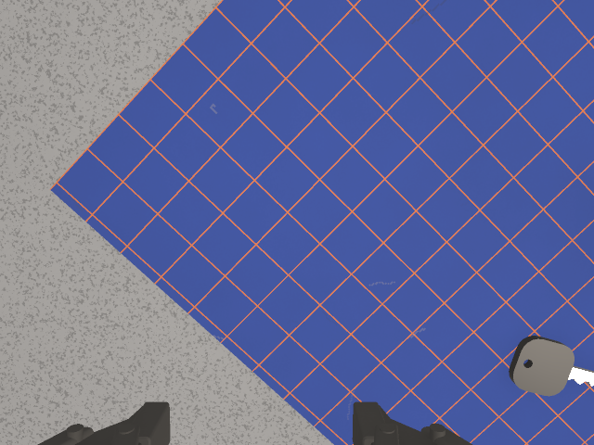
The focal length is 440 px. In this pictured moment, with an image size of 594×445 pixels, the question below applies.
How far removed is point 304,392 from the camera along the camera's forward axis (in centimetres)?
19.4

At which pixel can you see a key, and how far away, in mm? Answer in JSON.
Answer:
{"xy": [546, 366], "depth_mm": 191}

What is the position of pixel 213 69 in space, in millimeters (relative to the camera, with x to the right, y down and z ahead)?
(-33, -61, 174)

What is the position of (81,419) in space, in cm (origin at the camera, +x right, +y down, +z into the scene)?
(-9.6, 8.8, 19.5)

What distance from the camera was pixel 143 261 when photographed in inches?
7.26

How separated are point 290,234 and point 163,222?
5.3cm

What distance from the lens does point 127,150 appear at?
0.178m

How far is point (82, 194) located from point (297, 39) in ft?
0.354

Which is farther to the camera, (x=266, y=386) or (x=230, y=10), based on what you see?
(x=266, y=386)

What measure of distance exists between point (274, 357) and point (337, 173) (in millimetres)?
85

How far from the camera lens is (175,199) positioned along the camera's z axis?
18.1 cm

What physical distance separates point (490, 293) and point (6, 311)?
0.686 ft

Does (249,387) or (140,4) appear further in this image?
(249,387)

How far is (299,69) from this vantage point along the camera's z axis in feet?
0.572

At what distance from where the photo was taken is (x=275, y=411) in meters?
0.196

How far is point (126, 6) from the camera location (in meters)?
0.170

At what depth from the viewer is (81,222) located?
0.598 ft
